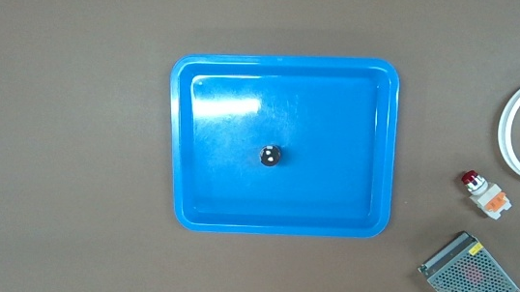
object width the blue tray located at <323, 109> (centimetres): 33.4
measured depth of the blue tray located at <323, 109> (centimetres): 57.6
